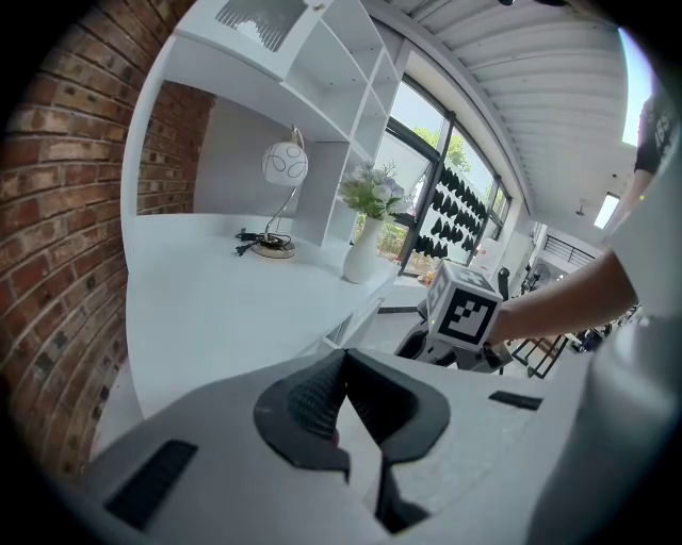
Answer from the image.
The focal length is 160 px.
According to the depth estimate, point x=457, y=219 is 215 cm from the camera.
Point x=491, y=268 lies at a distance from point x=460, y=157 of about 175 cm.
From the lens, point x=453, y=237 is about 228 cm away.
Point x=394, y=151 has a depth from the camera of 145 cm.
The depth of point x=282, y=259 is 51 cm.
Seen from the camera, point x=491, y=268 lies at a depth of 198 cm.
